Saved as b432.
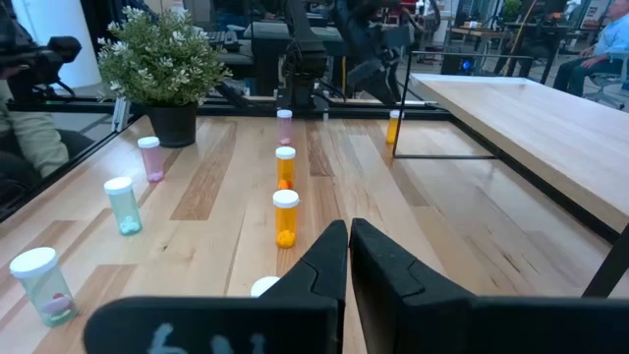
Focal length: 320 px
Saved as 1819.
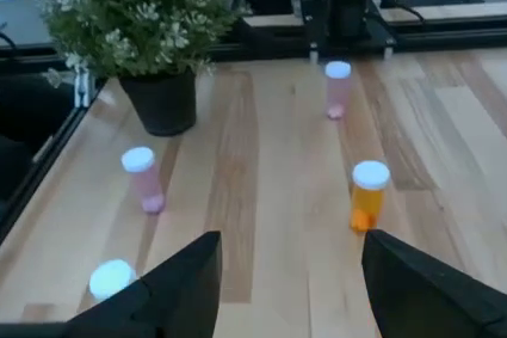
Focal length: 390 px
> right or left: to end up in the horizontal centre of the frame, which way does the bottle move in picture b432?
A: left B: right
B
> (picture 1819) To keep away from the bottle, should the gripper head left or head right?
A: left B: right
B
